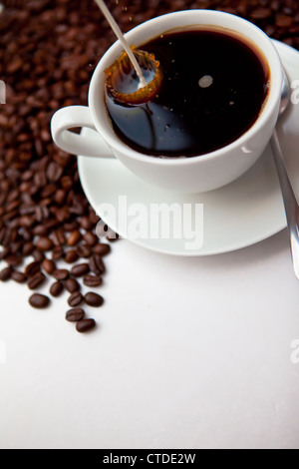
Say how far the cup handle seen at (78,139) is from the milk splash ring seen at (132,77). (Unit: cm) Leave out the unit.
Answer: 4.2
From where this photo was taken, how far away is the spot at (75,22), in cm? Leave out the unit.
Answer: 53.6
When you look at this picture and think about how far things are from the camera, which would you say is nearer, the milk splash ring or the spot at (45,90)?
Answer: milk splash ring
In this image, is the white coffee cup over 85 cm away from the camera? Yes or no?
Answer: No
